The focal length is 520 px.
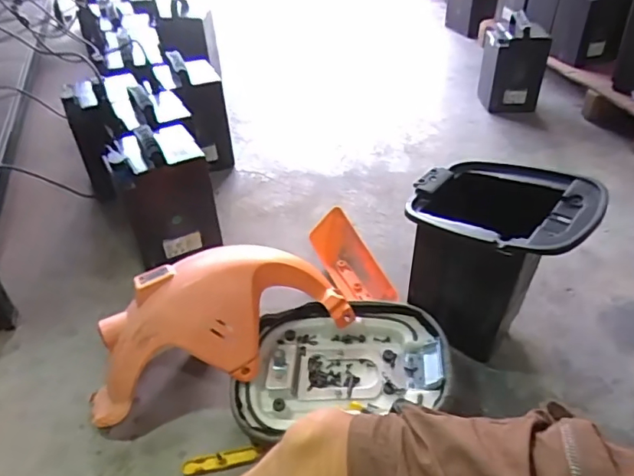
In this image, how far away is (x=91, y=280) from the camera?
1158 millimetres

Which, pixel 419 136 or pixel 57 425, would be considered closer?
pixel 57 425

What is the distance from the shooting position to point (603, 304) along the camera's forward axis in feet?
3.500

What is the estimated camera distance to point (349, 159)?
5.001ft

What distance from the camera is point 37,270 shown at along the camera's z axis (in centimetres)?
120.8

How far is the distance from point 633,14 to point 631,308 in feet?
5.000

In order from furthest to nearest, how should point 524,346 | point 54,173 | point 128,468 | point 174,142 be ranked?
1. point 54,173
2. point 174,142
3. point 524,346
4. point 128,468

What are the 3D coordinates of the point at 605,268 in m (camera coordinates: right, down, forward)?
(0.673, 0.072, 1.147)

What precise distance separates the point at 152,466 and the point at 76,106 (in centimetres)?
79.9

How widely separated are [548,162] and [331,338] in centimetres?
114.9

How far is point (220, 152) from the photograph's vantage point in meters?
1.429

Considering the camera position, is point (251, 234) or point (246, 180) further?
point (246, 180)

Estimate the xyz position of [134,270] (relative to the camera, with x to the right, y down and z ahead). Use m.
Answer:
(-0.385, 0.069, 1.164)

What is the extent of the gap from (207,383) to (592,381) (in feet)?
2.288

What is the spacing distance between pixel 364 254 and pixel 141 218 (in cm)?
45.6

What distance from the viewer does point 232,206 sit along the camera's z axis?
1.321 metres

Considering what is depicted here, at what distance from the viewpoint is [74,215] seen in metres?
1.280

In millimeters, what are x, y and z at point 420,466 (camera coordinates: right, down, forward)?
(81, 176, 395)

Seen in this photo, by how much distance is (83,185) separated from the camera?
1.403 meters

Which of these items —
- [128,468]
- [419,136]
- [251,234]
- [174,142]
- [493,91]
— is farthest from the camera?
[493,91]

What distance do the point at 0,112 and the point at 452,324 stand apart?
1199 millimetres

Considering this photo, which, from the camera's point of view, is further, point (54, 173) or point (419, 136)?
point (419, 136)

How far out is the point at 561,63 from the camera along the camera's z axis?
7.283ft
